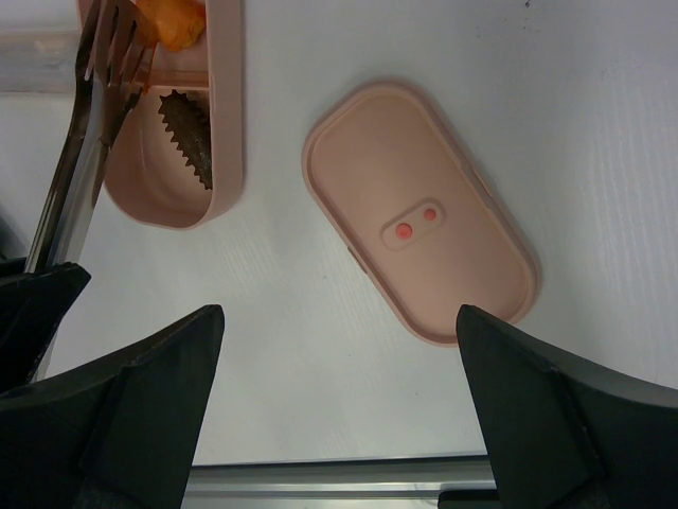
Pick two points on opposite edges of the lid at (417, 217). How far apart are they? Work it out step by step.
Real span ≈ 9.9 cm
Edges: (356, 258), (477, 178)
Span in pixels = √((477 − 356)² + (258 − 178)²) = 145 px
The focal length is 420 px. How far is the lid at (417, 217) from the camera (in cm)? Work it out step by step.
Depth = focal length × real span ÷ span in pixels = 420 × 9.9 ÷ 145 = 28.7 cm
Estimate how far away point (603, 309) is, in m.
0.26
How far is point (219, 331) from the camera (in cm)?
14.9
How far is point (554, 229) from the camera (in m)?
0.26
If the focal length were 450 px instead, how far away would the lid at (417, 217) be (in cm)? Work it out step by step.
Depth = focal length × real span ÷ span in pixels = 450 × 9.9 ÷ 145 = 30.7 cm
